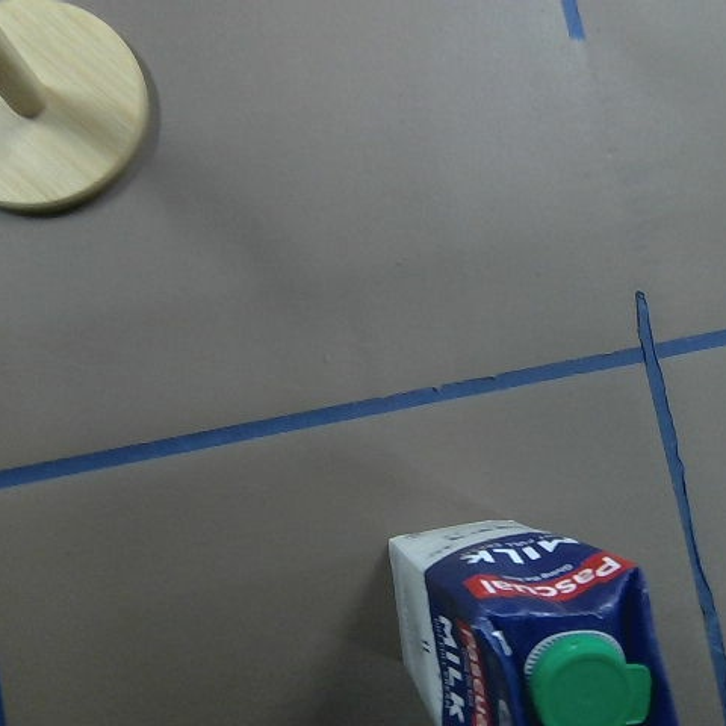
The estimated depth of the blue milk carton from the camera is 8.8 inches.
